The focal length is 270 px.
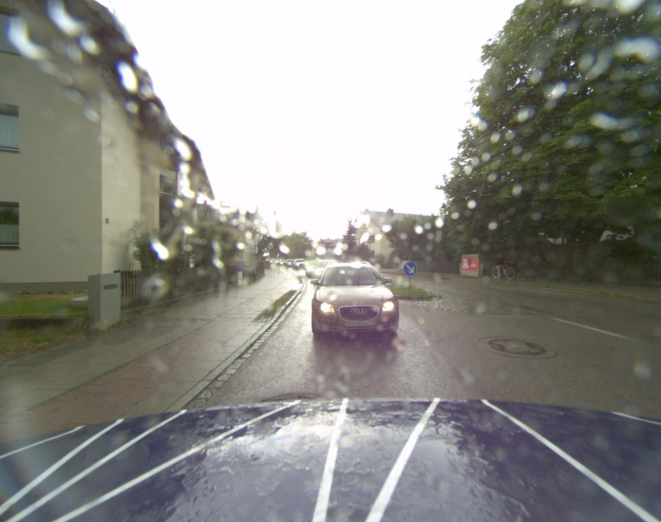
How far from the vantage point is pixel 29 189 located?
885cm

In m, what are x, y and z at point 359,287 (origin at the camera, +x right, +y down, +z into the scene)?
(0.75, 0.66, 6.65)

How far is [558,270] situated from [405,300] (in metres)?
9.63

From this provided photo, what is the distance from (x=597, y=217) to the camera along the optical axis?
929 centimetres

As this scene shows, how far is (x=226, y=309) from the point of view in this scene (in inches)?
335

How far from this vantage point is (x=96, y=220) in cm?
932

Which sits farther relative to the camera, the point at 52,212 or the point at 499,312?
the point at 52,212

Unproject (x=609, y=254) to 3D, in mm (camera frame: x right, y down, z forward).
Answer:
(12023, -280, 10850)

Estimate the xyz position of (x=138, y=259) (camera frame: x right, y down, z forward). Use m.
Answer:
(-7.37, -0.05, 10.98)

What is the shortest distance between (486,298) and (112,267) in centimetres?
1401

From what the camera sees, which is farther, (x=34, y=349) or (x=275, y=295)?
(x=275, y=295)

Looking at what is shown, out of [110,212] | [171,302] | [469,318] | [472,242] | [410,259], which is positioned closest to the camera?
[469,318]

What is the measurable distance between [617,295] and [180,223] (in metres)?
19.3

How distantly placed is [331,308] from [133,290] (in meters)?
5.02

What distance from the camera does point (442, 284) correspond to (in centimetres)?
1543

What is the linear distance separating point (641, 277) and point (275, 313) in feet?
46.0

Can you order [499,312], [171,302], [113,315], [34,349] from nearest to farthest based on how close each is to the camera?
[34,349], [113,315], [499,312], [171,302]

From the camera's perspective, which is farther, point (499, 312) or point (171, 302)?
point (171, 302)

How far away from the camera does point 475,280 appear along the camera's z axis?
658 inches

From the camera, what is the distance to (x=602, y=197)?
31.1 feet

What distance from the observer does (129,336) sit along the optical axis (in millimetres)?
5882

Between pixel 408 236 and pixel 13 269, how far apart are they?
25.4 m

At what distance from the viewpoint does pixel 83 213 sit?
30.3 ft
